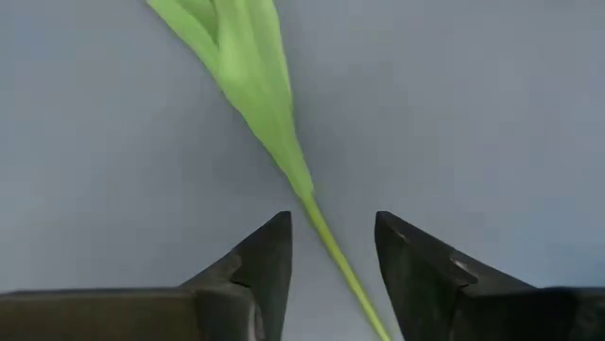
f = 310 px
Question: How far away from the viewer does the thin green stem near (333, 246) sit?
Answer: 12.8 cm

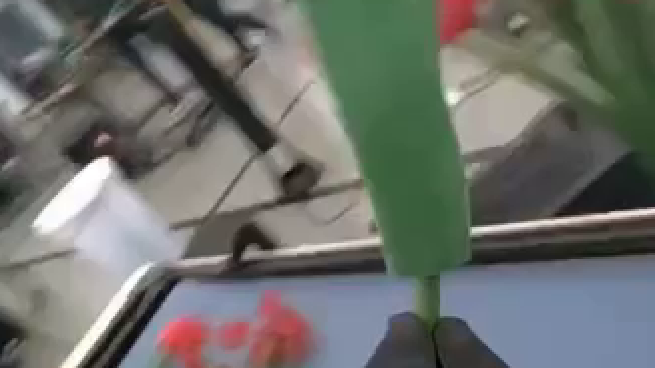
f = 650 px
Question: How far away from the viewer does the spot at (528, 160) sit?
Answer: 107.6 cm

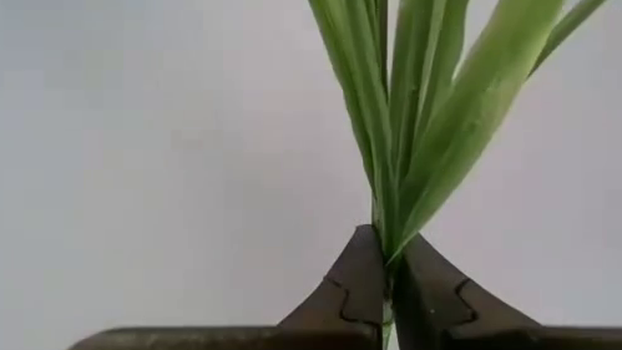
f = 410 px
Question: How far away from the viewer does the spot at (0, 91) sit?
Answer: 23.1 cm

